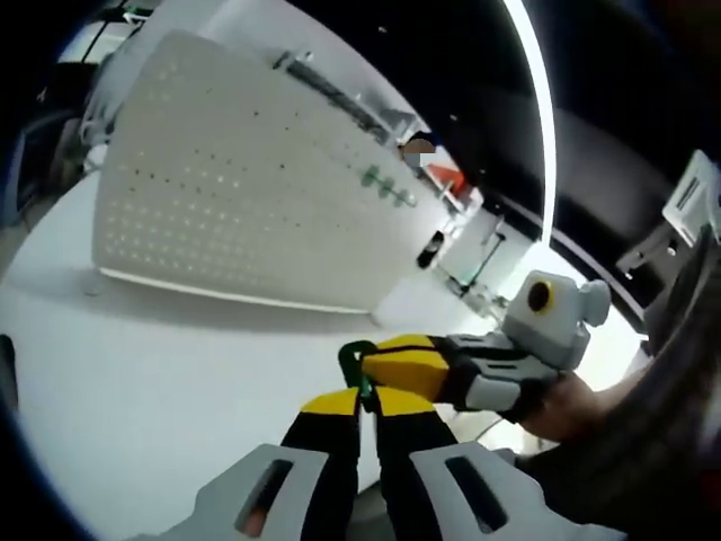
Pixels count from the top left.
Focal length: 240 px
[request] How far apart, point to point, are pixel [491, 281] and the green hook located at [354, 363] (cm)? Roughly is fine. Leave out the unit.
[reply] 529
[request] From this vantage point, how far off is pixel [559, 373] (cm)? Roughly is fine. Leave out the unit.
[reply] 11
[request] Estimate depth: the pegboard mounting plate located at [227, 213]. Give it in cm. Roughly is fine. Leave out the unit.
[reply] 31
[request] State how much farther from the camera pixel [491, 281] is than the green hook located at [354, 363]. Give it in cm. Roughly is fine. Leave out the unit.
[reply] 452
